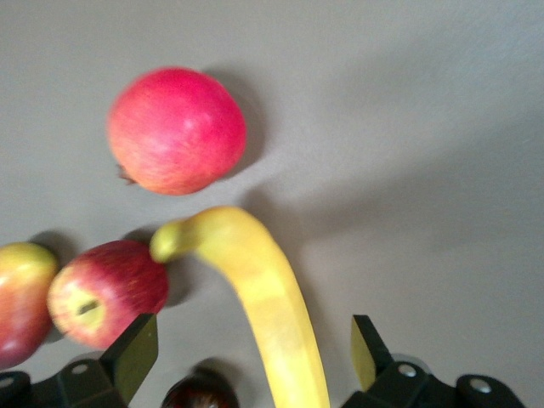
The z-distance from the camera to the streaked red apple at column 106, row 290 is 20.8 centimetres.
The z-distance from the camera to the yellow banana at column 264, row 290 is 20.6 centimetres.
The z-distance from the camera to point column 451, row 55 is 19.6 centimetres.
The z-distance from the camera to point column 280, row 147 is 22.8 centimetres.
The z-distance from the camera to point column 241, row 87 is 22.4 centimetres.
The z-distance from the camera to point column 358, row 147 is 21.8 centimetres.
